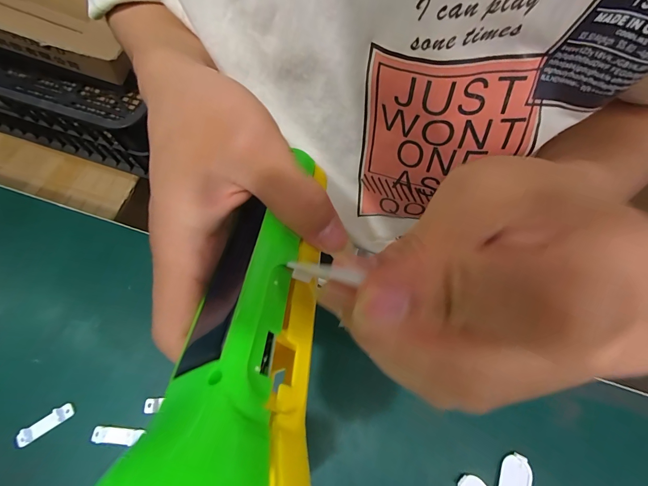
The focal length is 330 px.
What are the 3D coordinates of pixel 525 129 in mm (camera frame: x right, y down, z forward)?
(112, -63, 182)

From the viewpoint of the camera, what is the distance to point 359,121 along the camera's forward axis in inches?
8.18

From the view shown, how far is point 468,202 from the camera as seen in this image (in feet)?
0.340

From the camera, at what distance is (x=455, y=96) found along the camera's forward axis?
0.553 feet

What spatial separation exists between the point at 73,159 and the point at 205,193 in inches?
25.17

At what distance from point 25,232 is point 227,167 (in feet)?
0.934

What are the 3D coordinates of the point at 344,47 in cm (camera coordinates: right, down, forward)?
(1.1, -10.1, 17.0)

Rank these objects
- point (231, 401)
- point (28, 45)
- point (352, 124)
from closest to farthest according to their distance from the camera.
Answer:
point (231, 401) → point (352, 124) → point (28, 45)

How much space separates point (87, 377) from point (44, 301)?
75mm

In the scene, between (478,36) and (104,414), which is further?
(104,414)

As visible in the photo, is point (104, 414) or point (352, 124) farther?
point (104, 414)

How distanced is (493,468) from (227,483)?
0.222 metres

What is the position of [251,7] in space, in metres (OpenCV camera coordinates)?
(-0.037, -0.121, 0.168)

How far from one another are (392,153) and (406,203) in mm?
55

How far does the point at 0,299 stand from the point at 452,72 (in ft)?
1.205

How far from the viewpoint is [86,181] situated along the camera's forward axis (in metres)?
0.567

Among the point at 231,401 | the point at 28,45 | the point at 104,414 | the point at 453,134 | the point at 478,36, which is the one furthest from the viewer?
the point at 28,45

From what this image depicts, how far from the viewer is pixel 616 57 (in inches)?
6.21

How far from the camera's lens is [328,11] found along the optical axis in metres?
0.157

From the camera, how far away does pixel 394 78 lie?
0.171 meters

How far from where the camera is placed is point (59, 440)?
0.230 meters

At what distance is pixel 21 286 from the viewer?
10.66 inches

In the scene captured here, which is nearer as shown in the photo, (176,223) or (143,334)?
(176,223)
